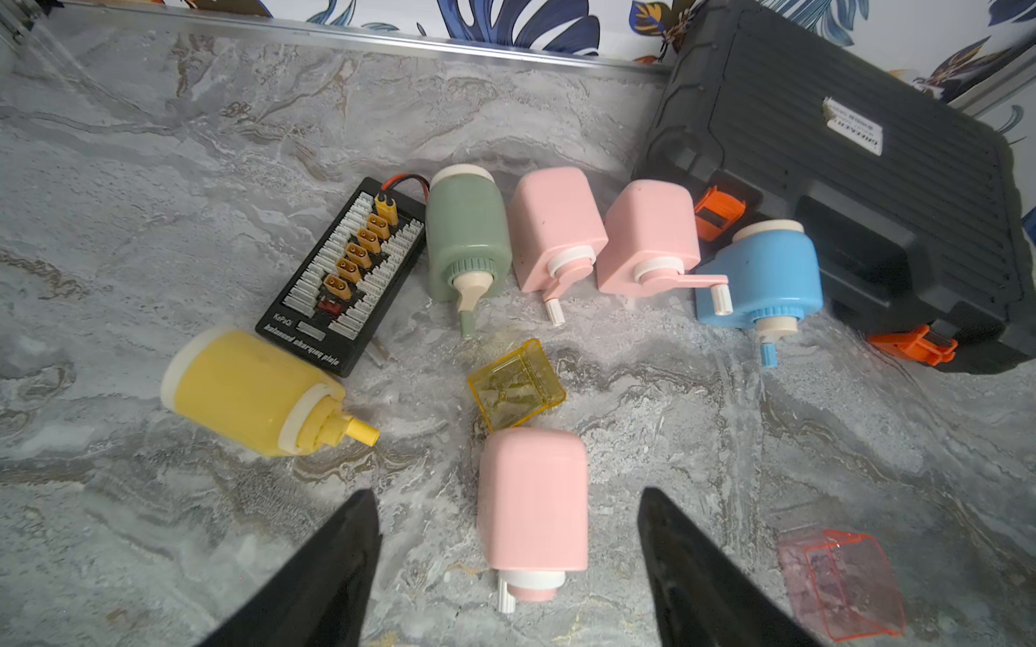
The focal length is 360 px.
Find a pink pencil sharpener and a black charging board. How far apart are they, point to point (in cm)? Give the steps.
Pink pencil sharpener: at (534, 473), depth ≈ 19.3 cm
Black charging board: at (321, 335), depth ≈ 25.4 cm
Difference across the image ≈ 15.8 cm
Depth difference = 25.4 - 19.3 = 6.1 cm
Distance = sqrt(difference across the image^2 + depth difference^2) = sqrt(15.8^2 + 6.1^2) = 16.9 cm
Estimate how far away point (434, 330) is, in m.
0.289
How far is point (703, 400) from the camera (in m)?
0.309
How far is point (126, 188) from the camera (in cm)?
28.4
